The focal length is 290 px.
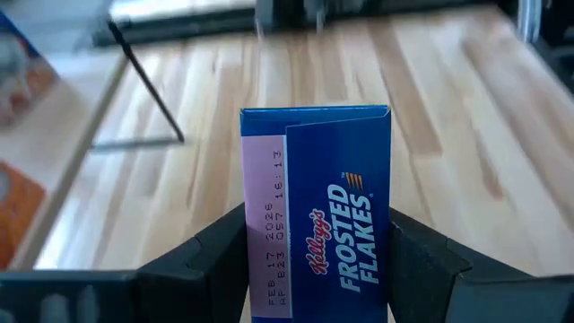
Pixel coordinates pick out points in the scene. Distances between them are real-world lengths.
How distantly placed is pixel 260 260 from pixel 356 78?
16.00 inches

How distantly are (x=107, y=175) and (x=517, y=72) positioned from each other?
1.934 ft

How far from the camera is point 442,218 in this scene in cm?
30.5

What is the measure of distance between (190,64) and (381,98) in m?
0.33

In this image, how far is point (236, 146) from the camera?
39.1cm

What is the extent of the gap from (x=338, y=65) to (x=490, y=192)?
0.907 ft

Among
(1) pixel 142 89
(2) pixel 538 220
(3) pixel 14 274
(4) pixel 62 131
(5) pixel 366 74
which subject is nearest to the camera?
(3) pixel 14 274

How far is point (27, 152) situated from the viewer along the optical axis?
21.9 cm

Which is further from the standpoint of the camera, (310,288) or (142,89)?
(142,89)

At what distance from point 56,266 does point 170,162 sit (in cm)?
16.9

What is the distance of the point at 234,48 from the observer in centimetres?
51.9

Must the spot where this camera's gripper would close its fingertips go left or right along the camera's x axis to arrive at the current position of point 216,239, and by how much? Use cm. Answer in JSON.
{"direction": "left", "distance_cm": 2.8}

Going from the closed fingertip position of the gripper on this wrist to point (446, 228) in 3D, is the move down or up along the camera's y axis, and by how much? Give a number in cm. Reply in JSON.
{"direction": "down", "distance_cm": 4.7}

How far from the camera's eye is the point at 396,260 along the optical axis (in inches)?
3.16

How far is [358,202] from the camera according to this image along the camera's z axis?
8.1cm

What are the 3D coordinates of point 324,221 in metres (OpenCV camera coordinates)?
(0.010, 0.016, 0.081)

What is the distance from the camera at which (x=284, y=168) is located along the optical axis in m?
0.08

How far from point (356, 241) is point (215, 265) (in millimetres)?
40

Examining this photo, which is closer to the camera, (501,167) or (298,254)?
(298,254)

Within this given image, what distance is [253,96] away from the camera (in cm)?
44.3

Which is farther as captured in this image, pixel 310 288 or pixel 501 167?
pixel 501 167

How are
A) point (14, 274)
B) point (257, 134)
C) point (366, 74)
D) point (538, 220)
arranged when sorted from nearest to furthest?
point (14, 274) → point (257, 134) → point (538, 220) → point (366, 74)

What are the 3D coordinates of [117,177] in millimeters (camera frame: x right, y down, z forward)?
(-228, 18, 385)

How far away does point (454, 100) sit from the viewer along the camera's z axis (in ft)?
1.29

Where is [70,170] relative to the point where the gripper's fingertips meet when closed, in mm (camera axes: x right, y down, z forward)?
(-169, -14, 100)

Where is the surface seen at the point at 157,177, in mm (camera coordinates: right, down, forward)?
(-171, 17, 377)

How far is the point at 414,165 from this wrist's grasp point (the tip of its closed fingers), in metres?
0.27
